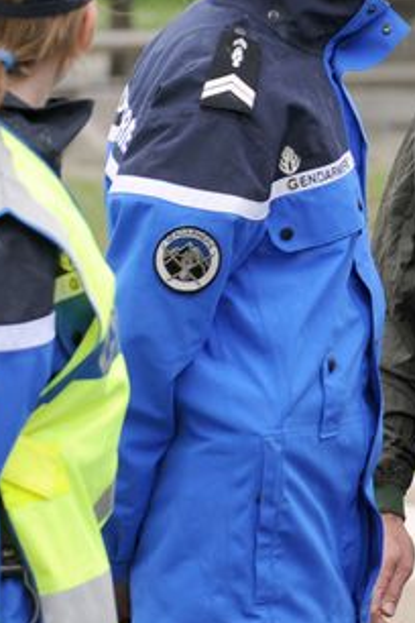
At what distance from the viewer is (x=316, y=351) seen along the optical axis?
6.60 m

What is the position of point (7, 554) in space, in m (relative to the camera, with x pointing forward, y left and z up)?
(5.52, 0.24, -0.29)

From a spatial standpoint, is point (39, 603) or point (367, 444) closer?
point (39, 603)

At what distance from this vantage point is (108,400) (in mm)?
5718

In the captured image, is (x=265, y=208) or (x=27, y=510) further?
(x=265, y=208)

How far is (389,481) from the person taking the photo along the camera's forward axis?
7.80 m

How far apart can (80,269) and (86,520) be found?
1.06 ft

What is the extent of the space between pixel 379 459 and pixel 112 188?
74 cm

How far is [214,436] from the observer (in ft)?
21.5

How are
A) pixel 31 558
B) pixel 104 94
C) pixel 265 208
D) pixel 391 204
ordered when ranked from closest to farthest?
pixel 31 558 → pixel 265 208 → pixel 391 204 → pixel 104 94

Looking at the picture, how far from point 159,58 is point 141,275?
0.37m

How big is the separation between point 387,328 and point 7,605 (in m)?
2.35

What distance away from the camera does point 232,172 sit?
6.46 m

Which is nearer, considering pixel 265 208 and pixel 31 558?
pixel 31 558

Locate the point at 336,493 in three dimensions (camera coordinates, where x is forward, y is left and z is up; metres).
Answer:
(6.68, -0.18, -0.26)

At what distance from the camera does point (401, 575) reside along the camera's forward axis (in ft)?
25.2

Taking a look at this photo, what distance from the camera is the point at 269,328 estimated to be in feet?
21.5

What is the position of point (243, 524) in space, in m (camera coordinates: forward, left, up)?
(6.55, -0.05, -0.30)

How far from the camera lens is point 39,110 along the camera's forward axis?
562 cm

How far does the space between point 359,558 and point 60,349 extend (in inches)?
55.0

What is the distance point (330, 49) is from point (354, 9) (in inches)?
3.9

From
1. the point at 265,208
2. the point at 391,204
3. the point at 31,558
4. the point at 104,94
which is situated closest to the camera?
the point at 31,558

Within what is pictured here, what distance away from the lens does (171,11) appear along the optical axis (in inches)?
2248
